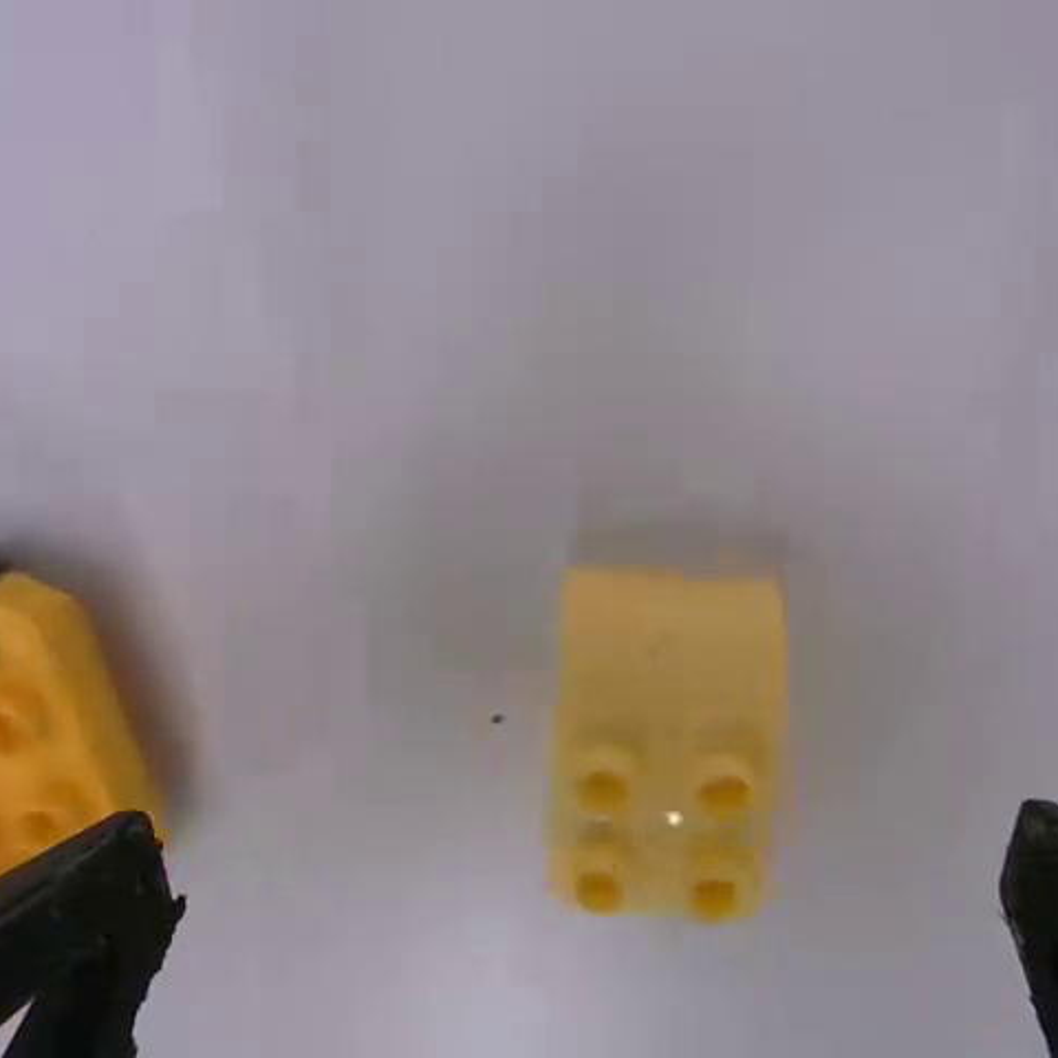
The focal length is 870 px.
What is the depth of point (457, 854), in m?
0.16
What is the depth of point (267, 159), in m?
0.12
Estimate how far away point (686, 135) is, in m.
0.12
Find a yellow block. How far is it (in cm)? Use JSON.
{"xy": [673, 695], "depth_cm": 12.0}
